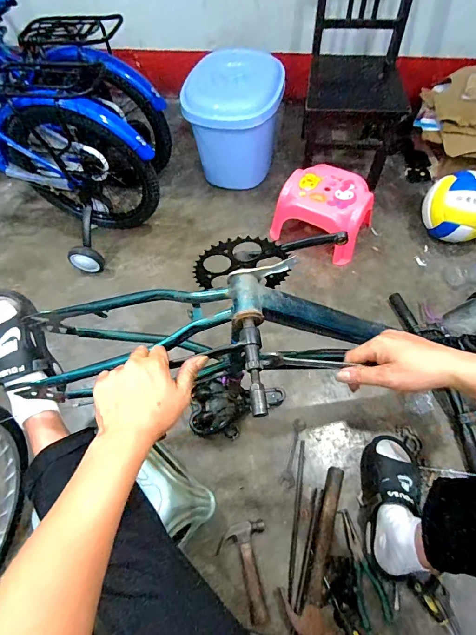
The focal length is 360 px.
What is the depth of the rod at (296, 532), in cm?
79.6
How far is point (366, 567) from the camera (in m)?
0.741
